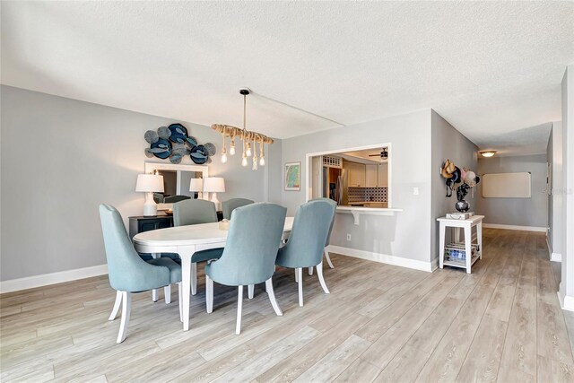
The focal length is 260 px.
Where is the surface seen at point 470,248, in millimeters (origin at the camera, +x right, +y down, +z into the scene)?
(2537, 794, 3574)

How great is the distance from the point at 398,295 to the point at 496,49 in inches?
95.5

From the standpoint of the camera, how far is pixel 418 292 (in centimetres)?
286

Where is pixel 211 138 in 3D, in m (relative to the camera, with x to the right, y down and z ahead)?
(-1.34, -0.94, 4.57)

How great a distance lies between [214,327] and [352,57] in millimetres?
2573

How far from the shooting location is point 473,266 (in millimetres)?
3867

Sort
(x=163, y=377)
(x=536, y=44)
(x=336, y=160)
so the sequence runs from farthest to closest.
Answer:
(x=336, y=160)
(x=536, y=44)
(x=163, y=377)

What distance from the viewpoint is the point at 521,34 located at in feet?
6.23

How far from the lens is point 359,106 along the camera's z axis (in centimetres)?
353

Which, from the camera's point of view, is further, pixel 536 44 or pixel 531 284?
pixel 531 284

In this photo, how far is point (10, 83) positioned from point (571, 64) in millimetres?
5624

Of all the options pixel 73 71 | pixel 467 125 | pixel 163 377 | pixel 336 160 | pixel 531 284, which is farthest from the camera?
pixel 336 160

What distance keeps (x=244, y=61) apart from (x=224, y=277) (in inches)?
73.9

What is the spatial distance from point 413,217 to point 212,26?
346cm

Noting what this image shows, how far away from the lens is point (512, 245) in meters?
5.39

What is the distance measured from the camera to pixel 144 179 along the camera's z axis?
3.59 metres

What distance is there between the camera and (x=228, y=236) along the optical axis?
202cm

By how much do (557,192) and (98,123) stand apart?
6978 millimetres

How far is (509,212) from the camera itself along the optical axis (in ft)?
25.2

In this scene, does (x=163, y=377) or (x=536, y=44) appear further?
(x=536, y=44)

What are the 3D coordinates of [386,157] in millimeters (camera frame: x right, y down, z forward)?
(2480, -853, 6465)

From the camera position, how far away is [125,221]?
3.68m

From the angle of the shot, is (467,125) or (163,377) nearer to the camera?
(163,377)
